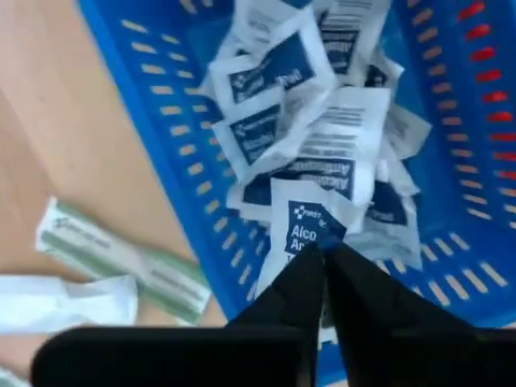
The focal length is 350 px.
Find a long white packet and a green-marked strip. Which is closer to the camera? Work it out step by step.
Long white packet: pixel (353, 22), depth ≈ 12.1 cm
Green-marked strip: pixel (175, 306), depth ≈ 17.4 cm
Compare the depths: 12.1 < 17.4
Answer: long white packet
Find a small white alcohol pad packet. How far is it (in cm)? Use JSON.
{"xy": [25, 304], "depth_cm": 17.4}
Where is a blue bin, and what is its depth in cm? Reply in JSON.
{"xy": [505, 259], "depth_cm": 12.9}
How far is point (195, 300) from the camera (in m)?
0.17
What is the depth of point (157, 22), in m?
0.12
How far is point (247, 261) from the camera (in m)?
0.13
